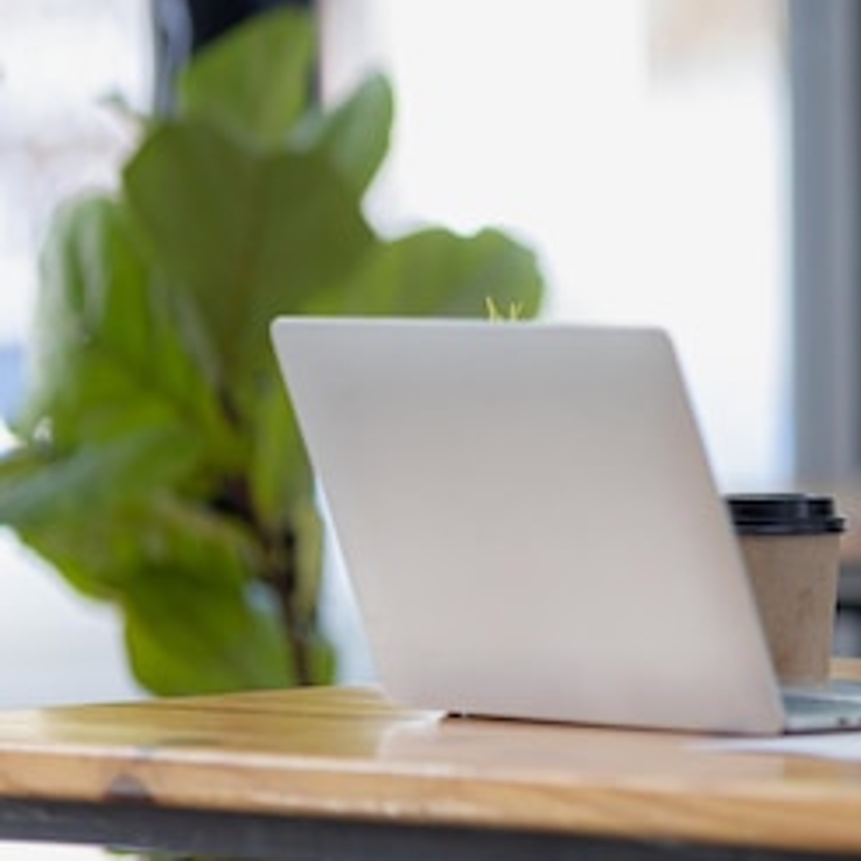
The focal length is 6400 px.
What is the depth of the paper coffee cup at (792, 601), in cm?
320.6
